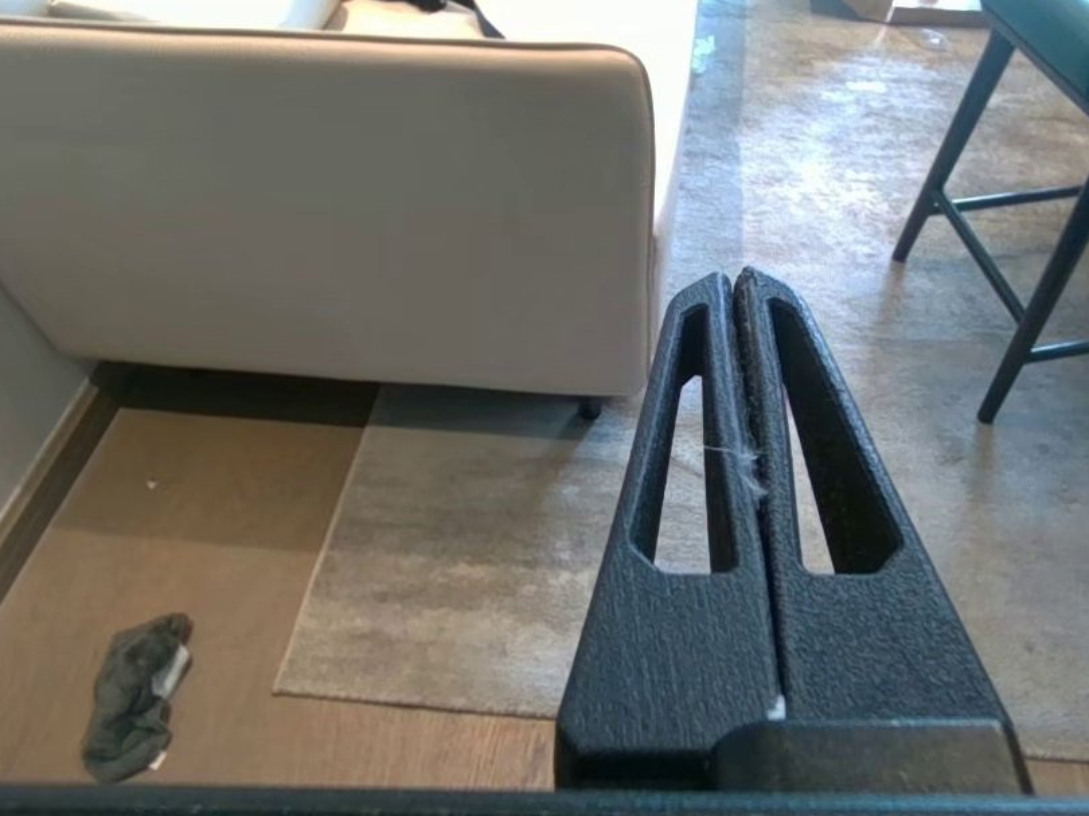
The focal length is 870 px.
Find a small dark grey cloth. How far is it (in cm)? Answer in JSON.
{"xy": [136, 694], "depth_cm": 104.9}
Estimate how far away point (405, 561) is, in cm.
118.6
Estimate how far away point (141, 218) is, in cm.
99.8
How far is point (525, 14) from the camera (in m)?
1.33
